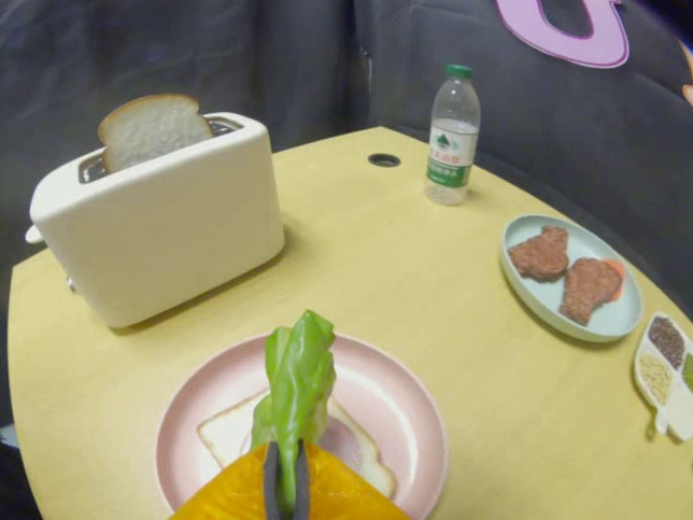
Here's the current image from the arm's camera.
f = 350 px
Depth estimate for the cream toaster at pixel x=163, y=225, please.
255 millimetres
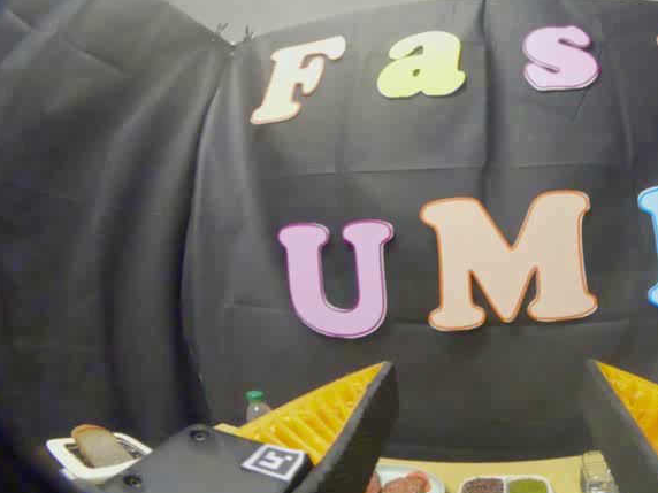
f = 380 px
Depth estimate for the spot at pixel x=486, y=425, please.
673 millimetres
